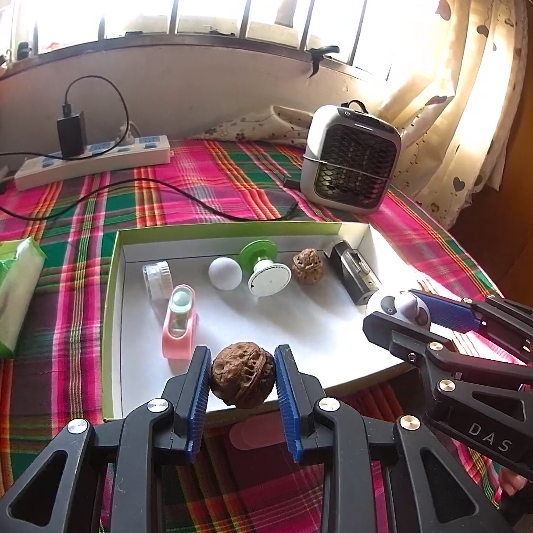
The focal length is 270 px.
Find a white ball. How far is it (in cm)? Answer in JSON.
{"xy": [225, 273], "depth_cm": 19.9}
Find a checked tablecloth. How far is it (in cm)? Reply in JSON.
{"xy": [44, 416], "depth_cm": 12.3}
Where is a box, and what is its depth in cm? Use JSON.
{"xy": [112, 293], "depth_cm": 16.2}
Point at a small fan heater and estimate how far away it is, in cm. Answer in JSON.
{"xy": [351, 162], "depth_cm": 27.8}
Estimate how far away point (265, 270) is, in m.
0.190
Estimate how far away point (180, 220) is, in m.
0.262
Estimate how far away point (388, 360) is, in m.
0.186
